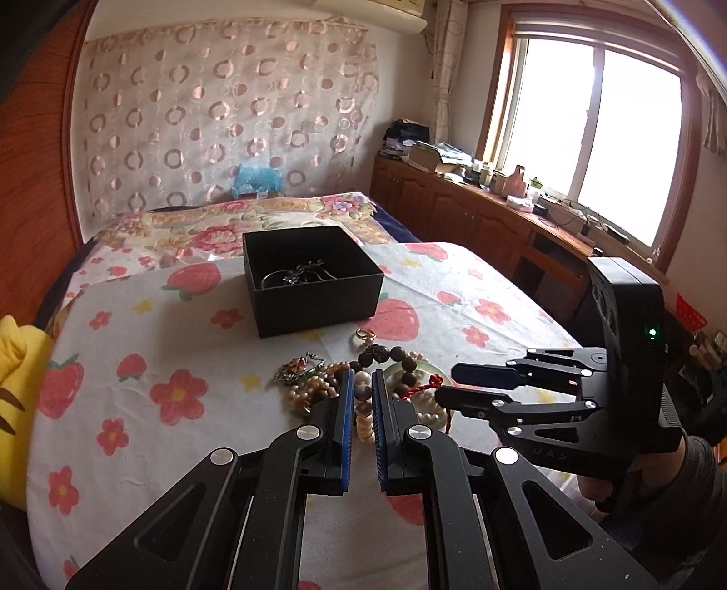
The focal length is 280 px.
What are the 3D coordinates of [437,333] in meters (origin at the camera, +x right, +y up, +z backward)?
(0.084, -0.028, -0.307)

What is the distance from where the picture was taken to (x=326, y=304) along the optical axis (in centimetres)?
26.6

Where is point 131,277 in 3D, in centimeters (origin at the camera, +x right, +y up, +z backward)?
(-32.7, 4.4, -29.2)

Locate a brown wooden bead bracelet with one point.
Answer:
[386,354]

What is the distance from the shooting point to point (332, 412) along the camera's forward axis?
9.3 cm

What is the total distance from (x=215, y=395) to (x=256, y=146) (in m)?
2.069

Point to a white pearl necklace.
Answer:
(364, 418)

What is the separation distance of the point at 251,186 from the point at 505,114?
194.1cm

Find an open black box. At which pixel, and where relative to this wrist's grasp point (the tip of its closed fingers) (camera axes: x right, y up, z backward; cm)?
(314, 295), offset (-4.4, 4.7, -12.3)

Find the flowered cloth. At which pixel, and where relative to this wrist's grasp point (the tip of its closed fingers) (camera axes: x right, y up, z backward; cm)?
[159,345], offset (-20.1, -0.2, -9.1)

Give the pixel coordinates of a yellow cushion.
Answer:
(14, 363)

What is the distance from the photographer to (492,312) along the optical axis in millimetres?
361

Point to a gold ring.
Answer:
[365, 335]

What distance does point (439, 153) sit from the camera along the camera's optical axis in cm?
155.1

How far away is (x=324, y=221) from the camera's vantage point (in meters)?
1.255

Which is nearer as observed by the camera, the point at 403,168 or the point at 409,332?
the point at 409,332

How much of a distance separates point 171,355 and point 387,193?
7.098 ft

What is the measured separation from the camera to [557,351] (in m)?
0.188

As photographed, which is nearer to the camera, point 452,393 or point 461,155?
point 452,393

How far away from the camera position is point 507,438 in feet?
0.412

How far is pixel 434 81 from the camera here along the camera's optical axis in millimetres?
1628

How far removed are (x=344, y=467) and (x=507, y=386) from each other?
0.165m

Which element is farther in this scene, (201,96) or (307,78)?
(307,78)
